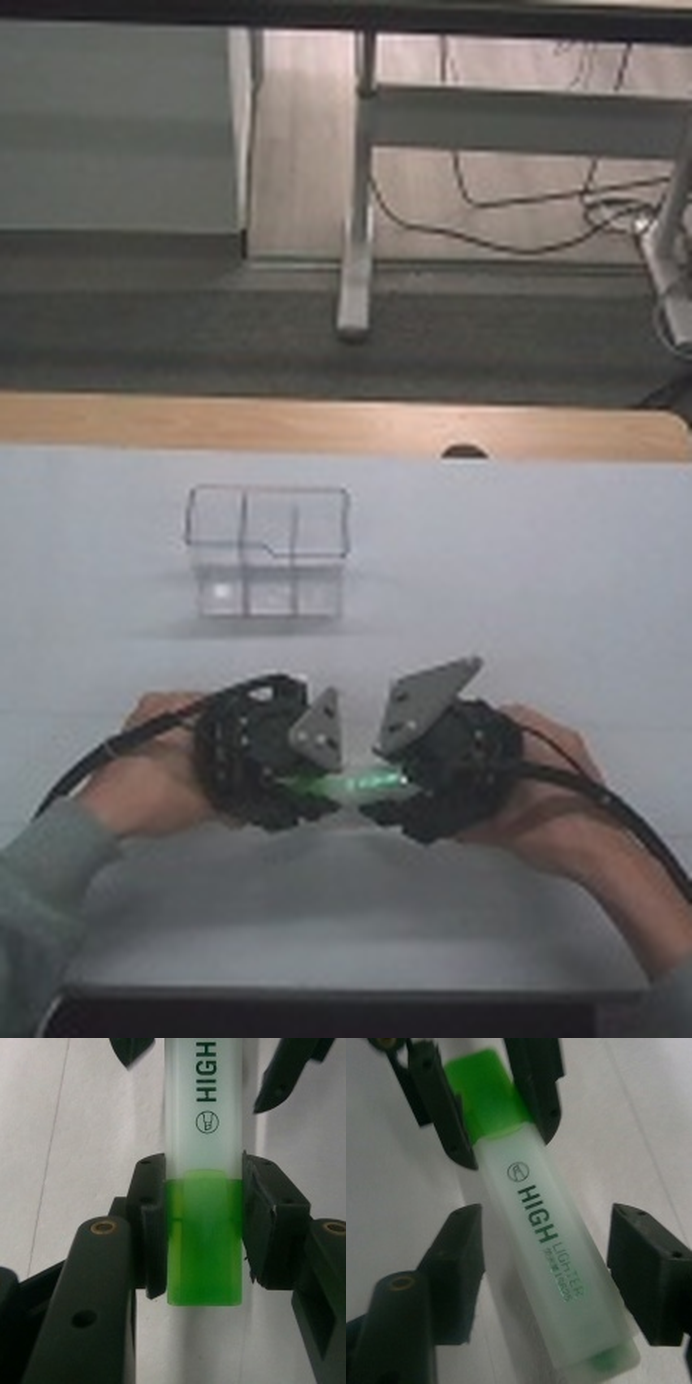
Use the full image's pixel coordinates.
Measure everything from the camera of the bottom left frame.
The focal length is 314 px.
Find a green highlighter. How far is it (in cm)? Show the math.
Pixel: (205, 1168)
Endpoints: (166, 1172), (241, 1172)
Apparent span = 241 − 166 = 75 px
Physical span ≈ 2.2 cm
Depth = focal length × physical span ÷ apparent span = 314 × 2.2 ÷ 75 = 9.2 cm
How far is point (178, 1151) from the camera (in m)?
0.09
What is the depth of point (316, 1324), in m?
0.07
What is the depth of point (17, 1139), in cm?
14.2
